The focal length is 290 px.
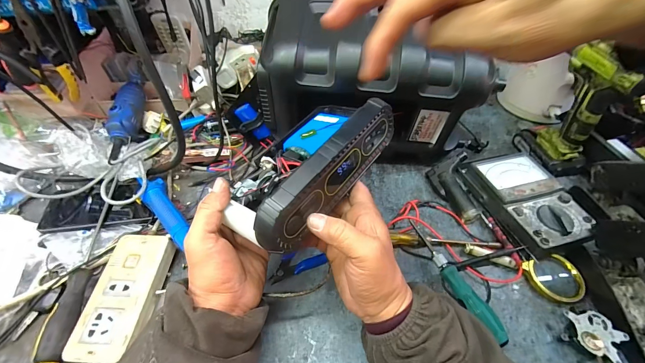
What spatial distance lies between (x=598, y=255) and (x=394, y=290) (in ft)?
1.121

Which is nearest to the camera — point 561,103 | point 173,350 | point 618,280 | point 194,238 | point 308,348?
point 173,350

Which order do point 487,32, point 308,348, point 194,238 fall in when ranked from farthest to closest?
1. point 308,348
2. point 194,238
3. point 487,32

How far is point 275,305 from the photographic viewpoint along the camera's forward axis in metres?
0.381

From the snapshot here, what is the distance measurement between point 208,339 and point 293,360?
13.6 centimetres

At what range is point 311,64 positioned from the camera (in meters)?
0.401

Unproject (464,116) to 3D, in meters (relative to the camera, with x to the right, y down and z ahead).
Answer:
(0.319, -0.146, 0.650)

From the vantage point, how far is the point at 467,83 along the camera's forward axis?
388 mm

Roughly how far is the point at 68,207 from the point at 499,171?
735 millimetres

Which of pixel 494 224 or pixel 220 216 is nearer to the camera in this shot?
pixel 220 216

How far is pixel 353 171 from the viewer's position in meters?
0.330

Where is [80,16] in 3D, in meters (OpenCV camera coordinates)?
(-0.334, -0.228, 0.400)

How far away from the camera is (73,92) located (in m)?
0.484

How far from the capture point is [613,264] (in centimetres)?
39.1

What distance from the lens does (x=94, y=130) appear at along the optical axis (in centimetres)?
57.1

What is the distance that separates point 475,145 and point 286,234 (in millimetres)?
472

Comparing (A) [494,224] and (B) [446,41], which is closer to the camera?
(B) [446,41]

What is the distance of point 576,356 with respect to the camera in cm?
34.2

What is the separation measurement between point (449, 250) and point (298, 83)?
32.7 centimetres

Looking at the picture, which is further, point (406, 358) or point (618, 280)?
point (618, 280)

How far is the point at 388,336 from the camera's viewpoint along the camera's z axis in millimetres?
268

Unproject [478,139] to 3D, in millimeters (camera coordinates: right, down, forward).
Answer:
(317, -86, 585)

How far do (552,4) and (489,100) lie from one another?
61.3cm
